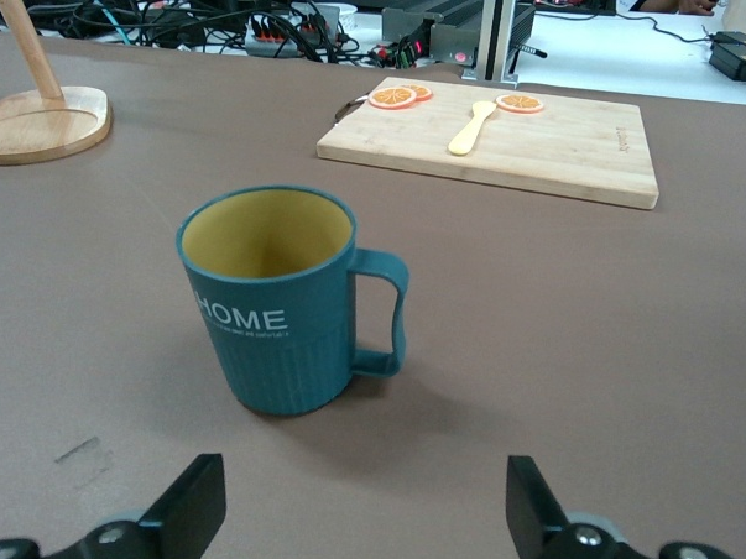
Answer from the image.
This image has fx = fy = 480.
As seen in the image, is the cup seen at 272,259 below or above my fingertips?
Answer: Above
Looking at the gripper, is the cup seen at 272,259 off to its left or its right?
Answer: Left
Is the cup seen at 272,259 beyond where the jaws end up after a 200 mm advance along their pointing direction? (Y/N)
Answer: N
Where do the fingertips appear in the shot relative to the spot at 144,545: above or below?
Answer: Above
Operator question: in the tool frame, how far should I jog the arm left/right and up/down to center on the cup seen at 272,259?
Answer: Left by 61 mm, up by 77 mm
